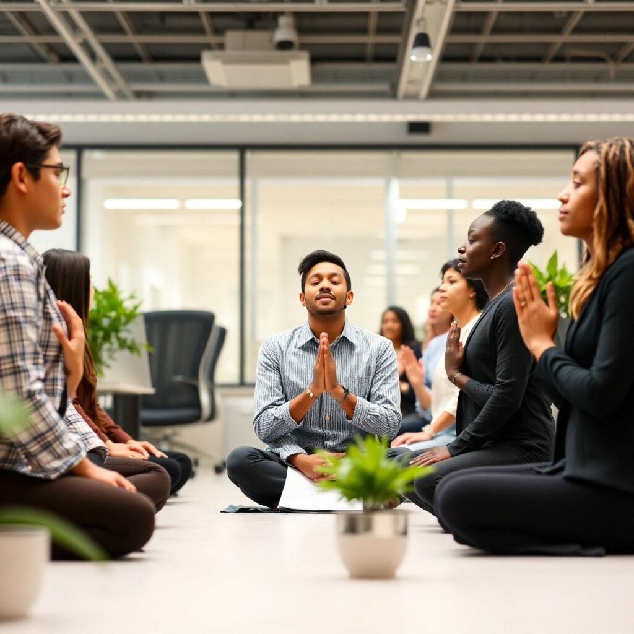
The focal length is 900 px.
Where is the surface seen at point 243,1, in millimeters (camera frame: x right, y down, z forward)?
(-505, -2152, 6125)

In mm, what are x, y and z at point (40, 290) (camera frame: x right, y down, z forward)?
(-620, -60, 2014)

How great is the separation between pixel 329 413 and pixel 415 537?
96 cm

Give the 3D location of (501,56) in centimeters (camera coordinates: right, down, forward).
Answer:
(152, -214, 738)

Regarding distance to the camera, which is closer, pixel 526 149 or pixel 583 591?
pixel 583 591

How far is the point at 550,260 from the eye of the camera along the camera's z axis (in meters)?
4.86

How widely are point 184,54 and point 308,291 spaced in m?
4.31

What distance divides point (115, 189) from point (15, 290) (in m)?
6.71

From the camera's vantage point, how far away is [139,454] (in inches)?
131

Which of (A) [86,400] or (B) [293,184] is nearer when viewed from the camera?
(A) [86,400]

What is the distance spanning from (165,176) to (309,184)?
4.44 feet

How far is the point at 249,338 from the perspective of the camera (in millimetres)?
8289

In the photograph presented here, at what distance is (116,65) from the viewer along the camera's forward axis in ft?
24.7

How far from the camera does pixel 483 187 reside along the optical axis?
8352 mm

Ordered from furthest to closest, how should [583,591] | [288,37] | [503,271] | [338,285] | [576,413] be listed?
[288,37] → [338,285] → [503,271] → [576,413] → [583,591]

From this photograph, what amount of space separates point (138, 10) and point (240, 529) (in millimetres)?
4749

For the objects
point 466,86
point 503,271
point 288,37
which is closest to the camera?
point 503,271

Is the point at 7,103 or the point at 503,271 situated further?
the point at 7,103

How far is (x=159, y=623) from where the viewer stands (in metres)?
1.54

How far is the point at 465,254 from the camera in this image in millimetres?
3139

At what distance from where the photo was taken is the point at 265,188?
8406 millimetres

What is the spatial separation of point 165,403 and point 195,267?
1986mm

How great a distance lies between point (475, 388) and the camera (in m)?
2.92
